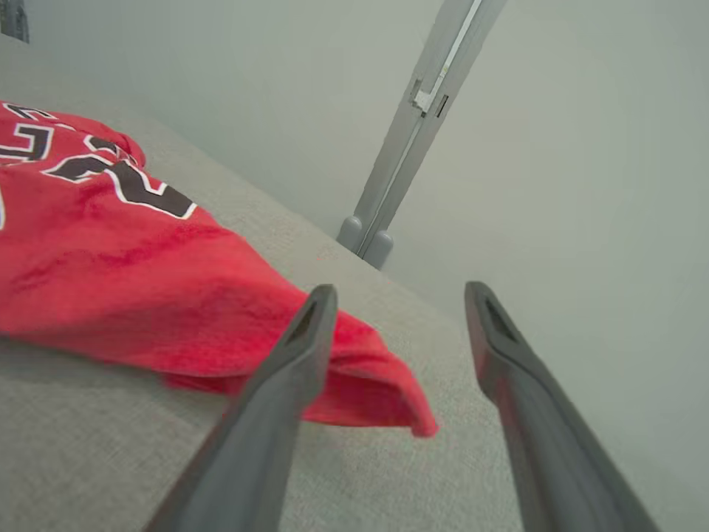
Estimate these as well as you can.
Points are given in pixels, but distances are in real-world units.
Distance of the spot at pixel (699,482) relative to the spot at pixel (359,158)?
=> Roughly 818 mm.
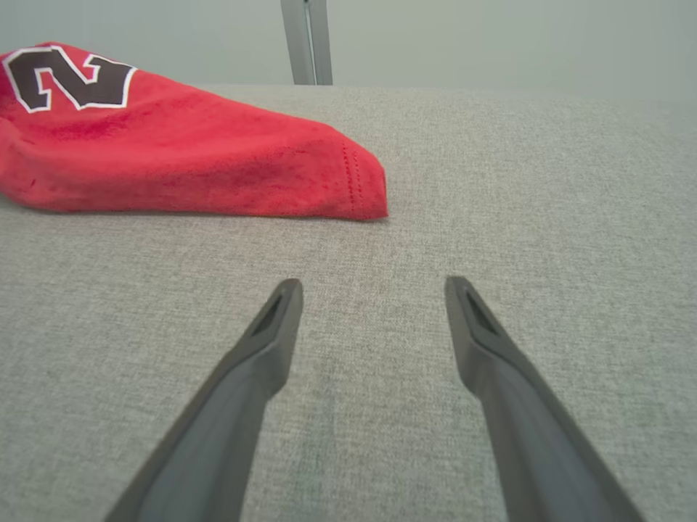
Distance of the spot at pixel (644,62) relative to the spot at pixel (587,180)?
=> Roughly 530 mm.
